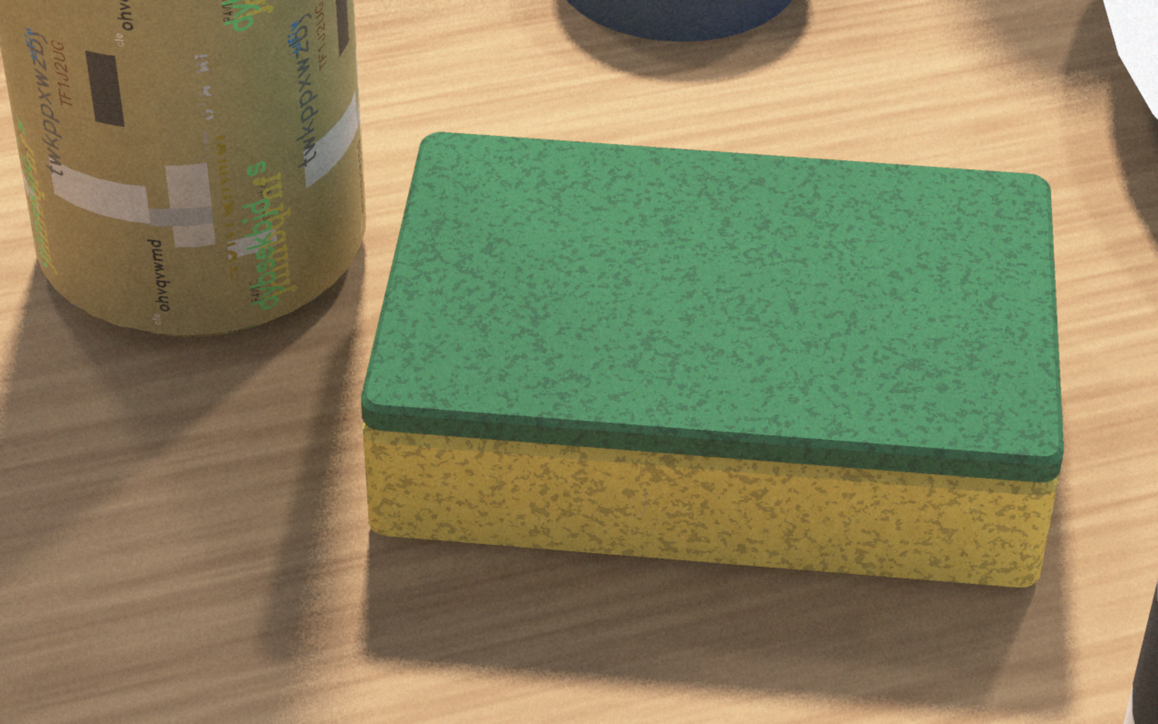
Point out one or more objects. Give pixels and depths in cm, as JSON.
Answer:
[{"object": "sponge", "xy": [719, 359], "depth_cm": 43.3}]

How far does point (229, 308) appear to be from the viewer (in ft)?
1.548

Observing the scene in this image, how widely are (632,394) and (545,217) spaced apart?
47 millimetres

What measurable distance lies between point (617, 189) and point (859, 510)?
77mm

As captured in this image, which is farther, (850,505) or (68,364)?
(68,364)

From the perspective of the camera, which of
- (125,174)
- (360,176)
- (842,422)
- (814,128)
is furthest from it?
(814,128)

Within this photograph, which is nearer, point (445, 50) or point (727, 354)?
point (727, 354)

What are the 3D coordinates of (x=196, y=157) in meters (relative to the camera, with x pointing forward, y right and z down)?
(0.447, -0.066, -0.035)

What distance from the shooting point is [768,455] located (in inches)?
16.61

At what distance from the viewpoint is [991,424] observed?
422 mm

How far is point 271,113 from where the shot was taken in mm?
448

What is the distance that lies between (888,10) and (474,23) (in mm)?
89

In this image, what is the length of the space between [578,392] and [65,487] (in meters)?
0.095

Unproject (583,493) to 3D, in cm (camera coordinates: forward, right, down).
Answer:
(43.2, 0.1, 2.2)

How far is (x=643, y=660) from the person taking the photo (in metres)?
0.427

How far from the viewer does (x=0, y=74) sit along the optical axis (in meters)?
0.541

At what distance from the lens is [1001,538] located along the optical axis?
0.429 m

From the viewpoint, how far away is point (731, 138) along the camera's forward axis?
528mm
